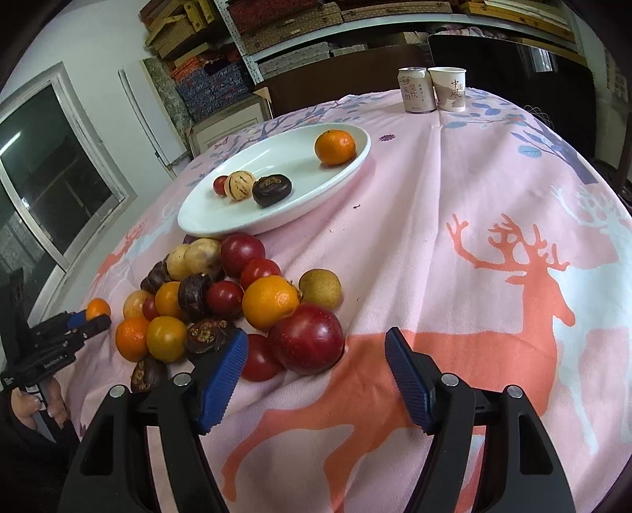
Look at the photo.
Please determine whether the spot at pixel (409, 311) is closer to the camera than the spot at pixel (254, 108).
yes

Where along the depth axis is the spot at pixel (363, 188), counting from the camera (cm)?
About 23.4 cm from the camera.

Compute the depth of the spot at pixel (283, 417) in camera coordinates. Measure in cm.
Roughly 11.1 cm from the viewpoint.

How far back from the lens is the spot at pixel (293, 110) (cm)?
Roughly 111.0 cm from the viewpoint.

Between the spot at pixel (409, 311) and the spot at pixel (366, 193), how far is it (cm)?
Around 13.8 cm, point to point.

